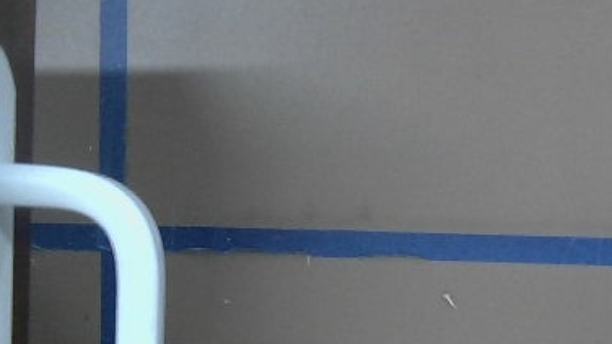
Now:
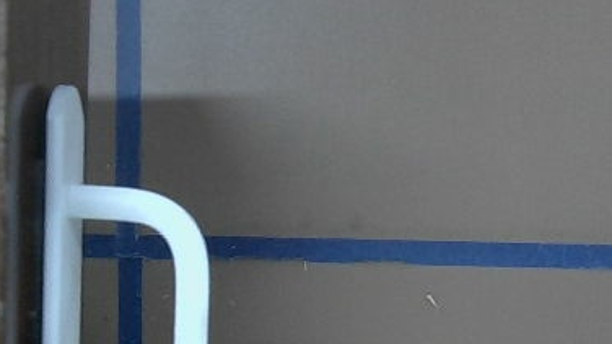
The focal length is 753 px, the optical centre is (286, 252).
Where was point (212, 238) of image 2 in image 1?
[202, 229]
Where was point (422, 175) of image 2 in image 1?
[440, 159]
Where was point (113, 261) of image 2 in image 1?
[96, 254]
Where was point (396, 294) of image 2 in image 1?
[409, 292]
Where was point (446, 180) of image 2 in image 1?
[467, 165]
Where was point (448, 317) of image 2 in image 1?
[468, 318]
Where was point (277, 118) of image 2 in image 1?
[278, 95]
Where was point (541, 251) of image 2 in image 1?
[573, 246]
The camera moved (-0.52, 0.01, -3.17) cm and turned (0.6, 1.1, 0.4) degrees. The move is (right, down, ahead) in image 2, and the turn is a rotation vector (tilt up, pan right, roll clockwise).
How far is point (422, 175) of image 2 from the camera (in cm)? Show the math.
In image 1: (440, 159)
Lens distortion: small
Without the rotation = (440, 159) rotated by (-0.6, -1.1, -0.4) degrees = (424, 166)
Parallax in y = 166 − 175 = -9 px, too small to triangulate
Depth by eye ≈ 30.4 cm
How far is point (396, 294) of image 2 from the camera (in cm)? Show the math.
In image 1: (409, 292)
Lens distortion: small
Without the rotation = (409, 292) rotated by (-0.6, -1.1, -0.4) degrees = (395, 299)
Parallax in y = 299 − 294 = 5 px, too small to triangulate
Depth by eye ≈ 30.6 cm
